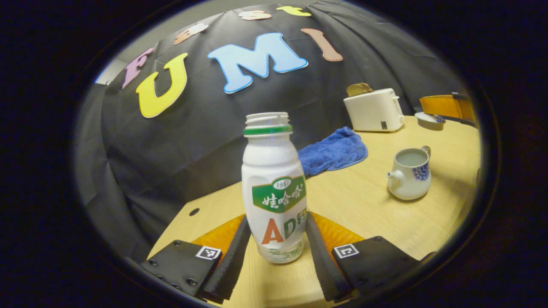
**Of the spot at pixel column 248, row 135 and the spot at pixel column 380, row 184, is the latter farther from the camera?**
Yes.

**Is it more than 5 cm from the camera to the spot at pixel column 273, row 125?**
Yes.

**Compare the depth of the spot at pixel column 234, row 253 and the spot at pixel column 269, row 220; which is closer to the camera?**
spot at pixel column 234, row 253

